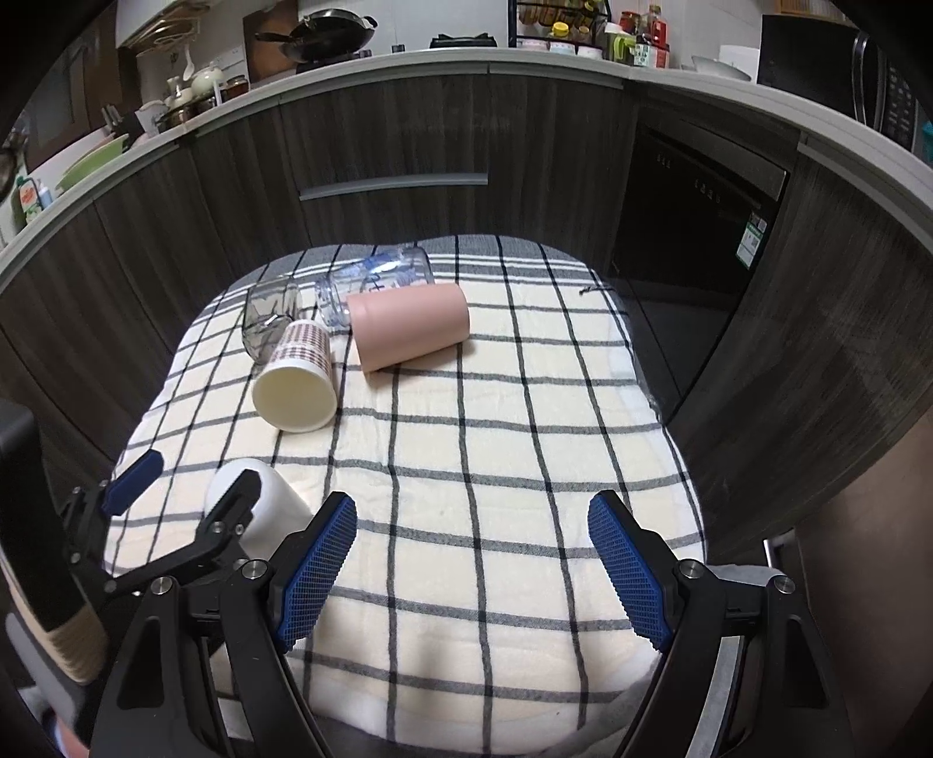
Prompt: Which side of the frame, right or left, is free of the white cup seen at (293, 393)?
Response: Right

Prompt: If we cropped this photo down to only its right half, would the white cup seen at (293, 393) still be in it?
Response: No

